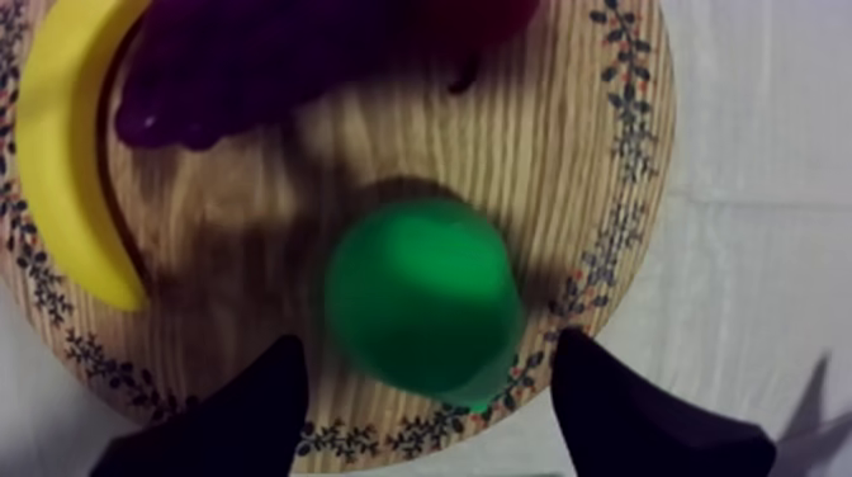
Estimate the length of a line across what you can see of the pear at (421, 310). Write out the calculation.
Physical size ≈ 6.3 cm
Edges: (396, 387), (458, 200)
Apparent size = √((458 − 396)² + (387 − 200)²) = 197 px
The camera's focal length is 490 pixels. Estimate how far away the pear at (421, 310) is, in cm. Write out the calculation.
Depth = focal length × physical size ÷ apparent size = 490 × 6.3 ÷ 197 = 15.7 cm
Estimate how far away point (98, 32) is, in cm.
14.1
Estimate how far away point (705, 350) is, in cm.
24.2
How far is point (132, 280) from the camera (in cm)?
17.6
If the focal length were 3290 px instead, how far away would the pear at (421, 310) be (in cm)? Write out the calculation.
Depth = focal length × physical size ÷ apparent size = 3290 × 6.3 ÷ 197 = 105.2 cm
